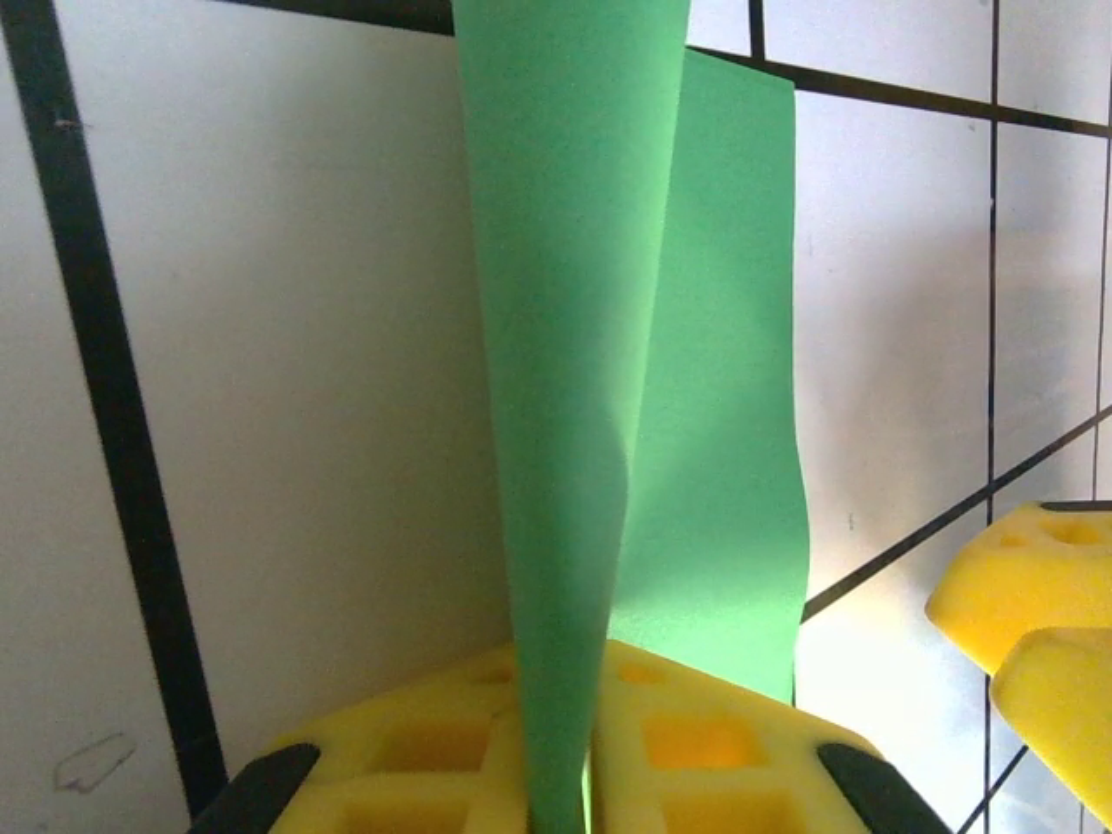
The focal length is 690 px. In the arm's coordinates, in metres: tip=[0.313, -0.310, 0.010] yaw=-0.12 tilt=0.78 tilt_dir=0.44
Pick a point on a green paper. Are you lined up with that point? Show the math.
Green paper: at (713, 572)
Spot straight below the gripper: (548, 663)
Offset right in the image ≈ 0.033 m
Offset up in the image ≈ 0.007 m
Image right, in the arm's axes = (cos(yaw), sin(yaw)) = (cos(-0.12), sin(-0.12)) = (0.993, -0.120)
Image up, in the arm's axes = (-sin(yaw), cos(yaw)) = (0.120, 0.993)
Move = offset right × image right + offset up × image up = 0.033 × (0.993, -0.120) + 0.007 × (0.120, 0.993) = (0.034, 0.003) m
Target = tip + move = (0.313, -0.310) + (0.034, 0.003) = (0.347, -0.307) m
Length of the move = √(0.034² + 0.003²) = 0.034 m
Lined up (within 0.02 m)? 0.034 ≥ 0.02, so no
